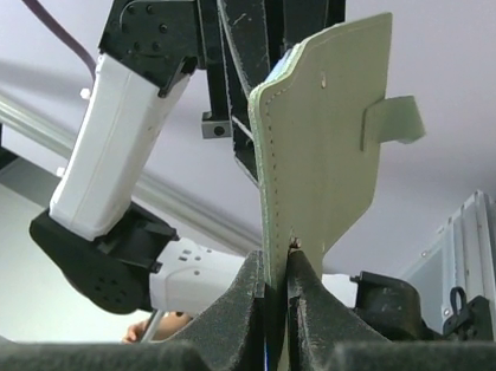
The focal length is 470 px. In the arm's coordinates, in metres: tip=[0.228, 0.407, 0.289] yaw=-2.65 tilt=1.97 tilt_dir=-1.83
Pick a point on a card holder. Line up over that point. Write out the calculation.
Card holder: at (327, 121)
Spot straight below the gripper: right of the image
Error right in the image: about 0.045 m (measured parallel to the ground, though from here the point appears left of the landing spot)
Error up in the image: about 0.000 m
Image right, in the arm's axes = (cos(yaw), sin(yaw)) = (cos(-2.65), sin(-2.65)) = (-0.882, -0.472)
Image up, in the arm's axes = (-sin(yaw), cos(yaw)) = (0.472, -0.882)
Move = error right * image right + error up * image up = 0.045 * (-0.882, -0.472) + 0.000 * (0.472, -0.882) = (-0.040, -0.021) m
Target = tip + move = (0.228, 0.407) + (-0.040, -0.021) = (0.188, 0.386) m
Distance to move = sqrt((-0.040)^2 + (-0.021)^2) = 0.045 m
Lined up already (within 0.02 m)? 0.045 >= 0.02, so no
